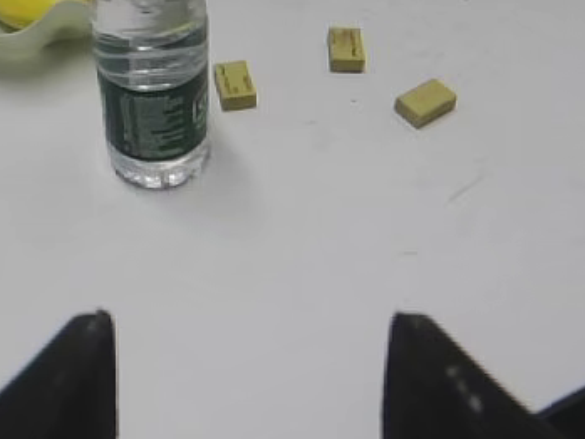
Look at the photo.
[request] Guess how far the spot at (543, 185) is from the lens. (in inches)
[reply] That's 18.7 inches.
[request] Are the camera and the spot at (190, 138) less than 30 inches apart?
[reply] yes
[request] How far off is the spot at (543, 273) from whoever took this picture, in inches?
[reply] It's 17.2 inches away.
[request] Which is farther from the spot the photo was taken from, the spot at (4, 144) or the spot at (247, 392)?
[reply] That would be the spot at (4, 144).
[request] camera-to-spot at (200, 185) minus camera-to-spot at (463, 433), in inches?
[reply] The gap is 14.5 inches.
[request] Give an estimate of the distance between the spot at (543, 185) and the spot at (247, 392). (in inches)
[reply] Close to 8.3 inches.
